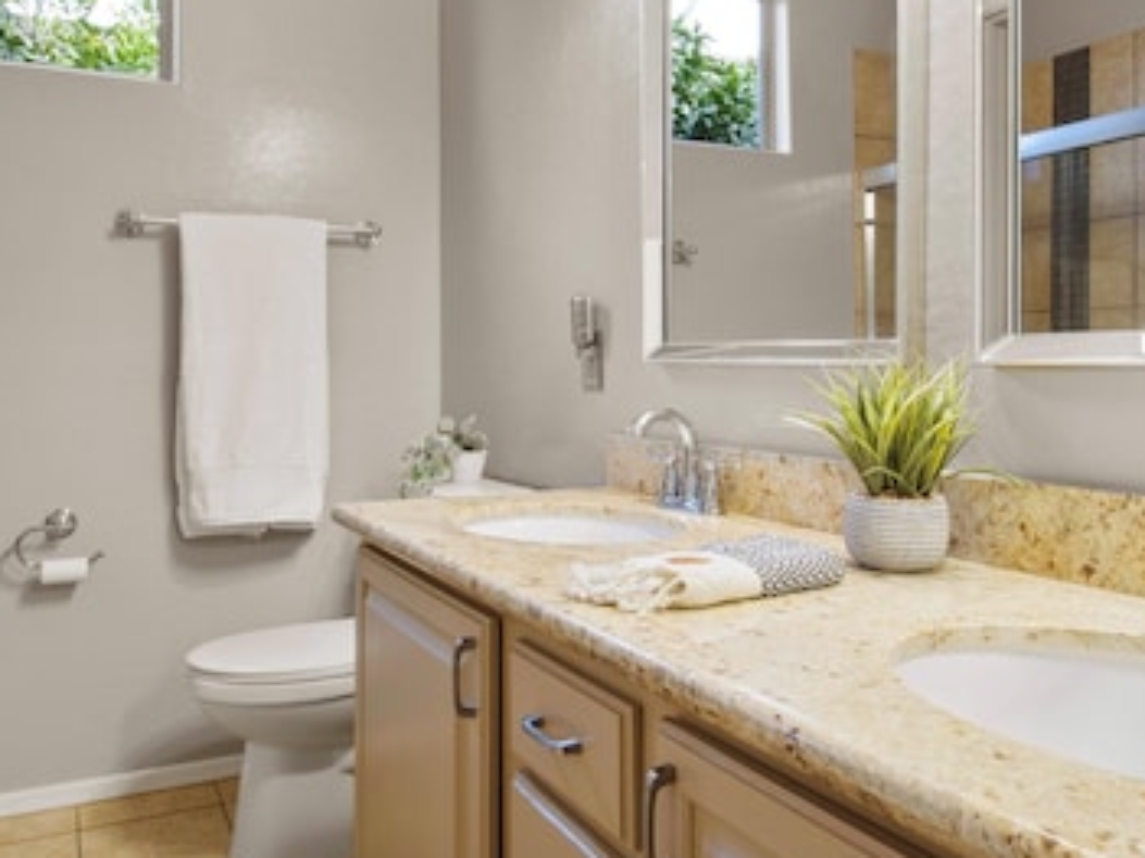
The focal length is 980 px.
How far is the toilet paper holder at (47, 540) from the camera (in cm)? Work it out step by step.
Opposite edges: (3, 570), (79, 517)
Physical size ≈ 22.6 cm
Size in pixels = √((79 - 3)² + (570 - 517)²) = 93 px
Depth = focal length · physical size / size in pixels = 980 · 22.6 / 93 = 238.2 cm
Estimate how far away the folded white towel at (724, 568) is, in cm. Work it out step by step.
Opposite edges: (570, 597), (842, 554)
Physical size ≈ 28.6 cm
Size in pixels = √((842 - 570)² + (597 - 554)²) = 275 px
Depth = focal length · physical size / size in pixels = 980 · 28.6 / 275 = 101.9 cm
